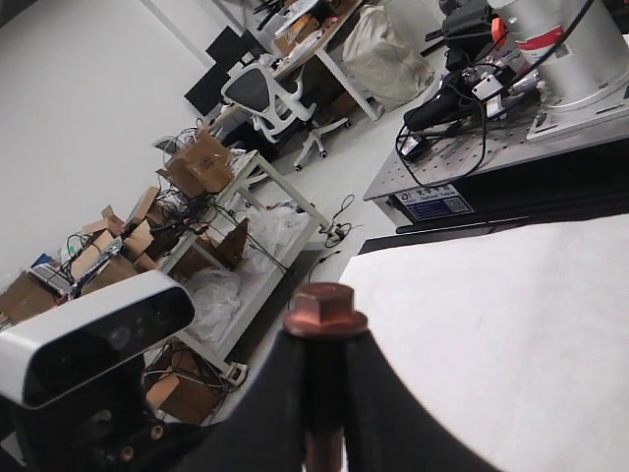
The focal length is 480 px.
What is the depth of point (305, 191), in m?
3.688
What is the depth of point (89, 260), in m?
2.697
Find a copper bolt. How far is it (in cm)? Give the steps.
Location: (324, 314)
Opposite edges: (325, 283), (325, 337)
Size in the image = 337 - 283 = 54 px
Actual size ≈ 1.3 cm
Distance = focal length · actual size / size in the image = 480 · 1.3 / 54 = 11.6 cm
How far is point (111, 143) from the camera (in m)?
3.853
